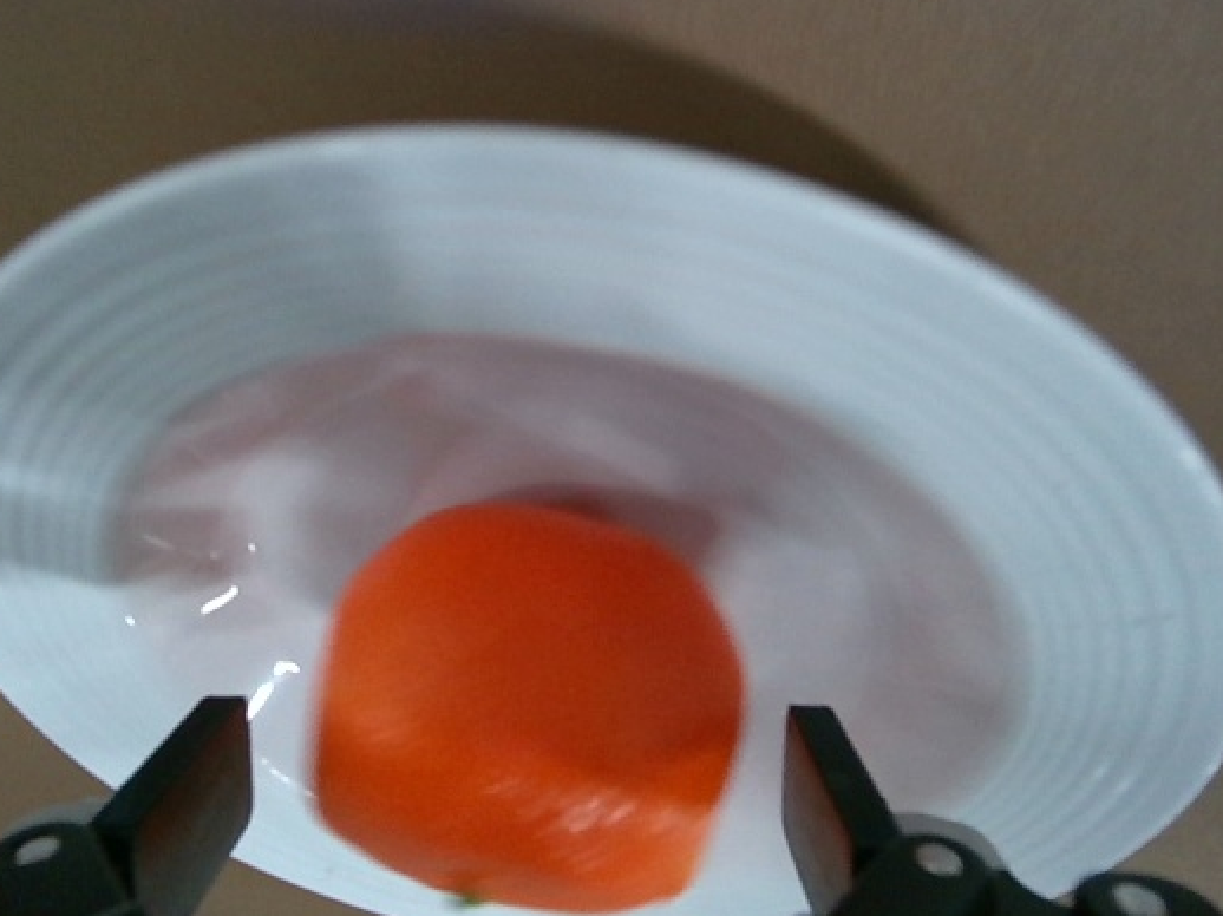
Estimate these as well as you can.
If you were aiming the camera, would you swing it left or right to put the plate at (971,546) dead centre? right
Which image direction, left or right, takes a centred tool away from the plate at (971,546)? left
